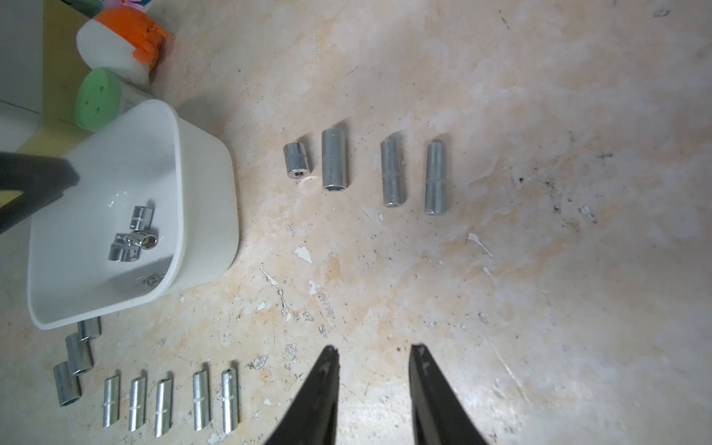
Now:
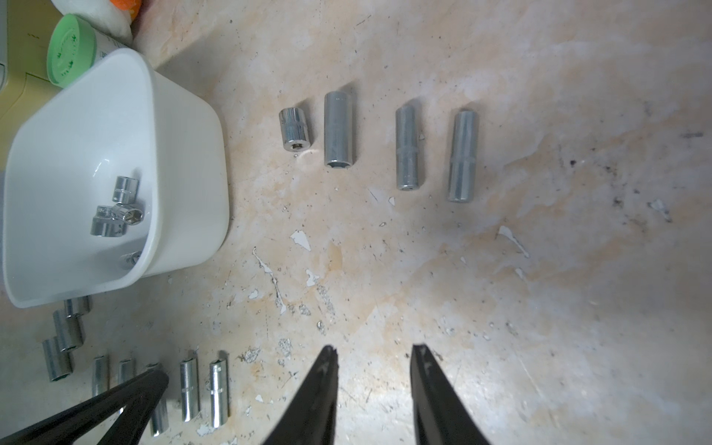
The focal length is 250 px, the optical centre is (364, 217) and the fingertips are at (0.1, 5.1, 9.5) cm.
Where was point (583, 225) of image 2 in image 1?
[533, 229]
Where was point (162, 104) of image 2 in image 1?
[186, 143]
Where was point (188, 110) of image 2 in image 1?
[205, 146]
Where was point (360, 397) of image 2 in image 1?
[359, 391]
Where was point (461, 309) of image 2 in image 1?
[441, 305]
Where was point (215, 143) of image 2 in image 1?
[226, 173]
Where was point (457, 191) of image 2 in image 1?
[432, 206]
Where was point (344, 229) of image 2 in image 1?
[341, 243]
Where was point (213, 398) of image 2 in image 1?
[224, 406]
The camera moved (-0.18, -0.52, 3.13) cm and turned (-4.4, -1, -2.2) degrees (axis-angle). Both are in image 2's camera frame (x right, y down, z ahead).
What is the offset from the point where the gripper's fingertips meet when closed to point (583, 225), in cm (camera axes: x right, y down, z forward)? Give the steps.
In image 1: (533, 229)
Lens distortion: small
With the camera's turn undone = (533, 229) rotated by (4.4, 1, 2.2) degrees = (539, 216)
Disparity in x = 539 − 583 = -44 px
Pixels from centre = 539 − 364 = 175 px
Depth = (focal length × move right − pixels from centre × move ahead) / disparity = (250 × (-0.18) − 175 × 3.13) / (-44) = (-45 − 547.75) / (-44) = -592.75 / (-44) = 13.5 cm
Right of the camera = (x − centre x) × depth / focal length = (583 − 364) × 13.5 / 250 = 11.8 cm
Down from the camera = (y − centre y) × depth / focal length = (225 − 217) × 13.5 / 250 = 0.4 cm
From the fingertips = (right, down, depth) − fingertips = (11.8, 0.4, 13.5) − (0.1, 5.1, 9.5) = (11.7, -4.7, 4.0) cm
Between the fingers? no
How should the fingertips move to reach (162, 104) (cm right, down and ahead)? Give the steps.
In image 1: (186, 143)
Lens distortion: small
With the camera's turn undone = (186, 143) rotated by (4.4, 1, 2.2) degrees = (191, 116)
Disparity in x = 191 − 162 = 29 px
Pixels from centre = 191 − 364 = -173 px
Depth = (focal length × move right − pixels from centre × move ahead) / disparity = (250 × (-0.18) − (-173) × 3.13) / 29 = (-45 − (-541.49)) / 29 = 496.49 / 29 = 17.1 cm
Right of the camera ≈ -13.9 cm
Down from the camera ≈ -7.3 cm
From the fingertips = (right, down, depth) − fingertips = (-13.9, -7.3, 17.1) − (0.1, 5.1, 9.5) = (-14.0, -12.4, 7.6) cm
Between the fingers? no
